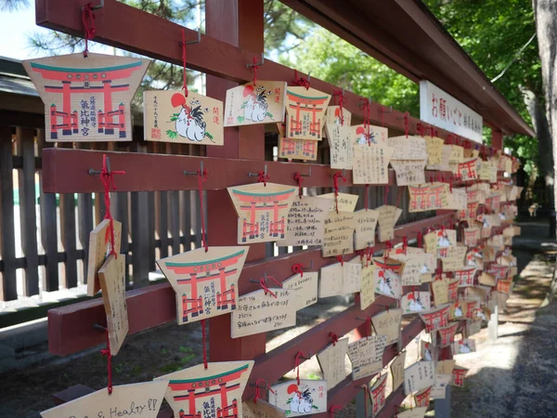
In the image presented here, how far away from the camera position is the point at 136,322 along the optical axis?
1213mm

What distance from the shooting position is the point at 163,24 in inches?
46.8

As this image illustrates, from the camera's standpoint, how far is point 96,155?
104cm

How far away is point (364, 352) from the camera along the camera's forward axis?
2285mm

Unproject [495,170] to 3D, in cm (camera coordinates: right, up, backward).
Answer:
(218, 39, -460)

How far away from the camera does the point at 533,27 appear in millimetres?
9008

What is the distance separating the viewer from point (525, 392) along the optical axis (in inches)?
152

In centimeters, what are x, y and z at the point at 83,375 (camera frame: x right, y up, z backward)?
(-172, -147, -404)

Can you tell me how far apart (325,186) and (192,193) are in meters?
3.92

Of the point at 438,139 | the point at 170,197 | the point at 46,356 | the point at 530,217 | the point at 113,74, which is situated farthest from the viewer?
the point at 530,217

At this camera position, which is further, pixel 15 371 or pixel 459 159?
pixel 15 371

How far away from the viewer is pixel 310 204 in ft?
5.75

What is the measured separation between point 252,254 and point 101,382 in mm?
3023

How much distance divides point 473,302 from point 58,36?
3.81 metres

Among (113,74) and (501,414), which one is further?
(501,414)

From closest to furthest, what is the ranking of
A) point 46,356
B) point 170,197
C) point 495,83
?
point 46,356 → point 170,197 → point 495,83

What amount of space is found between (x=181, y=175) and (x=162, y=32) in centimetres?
37

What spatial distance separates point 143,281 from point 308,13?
385 centimetres

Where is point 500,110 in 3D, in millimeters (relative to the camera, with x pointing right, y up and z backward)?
(2346, 1043, -4836)

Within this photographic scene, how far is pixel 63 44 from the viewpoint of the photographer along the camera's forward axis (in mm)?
3254

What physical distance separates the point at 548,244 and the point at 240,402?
1334cm

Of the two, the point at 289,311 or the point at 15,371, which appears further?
the point at 15,371

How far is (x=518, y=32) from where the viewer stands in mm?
8977
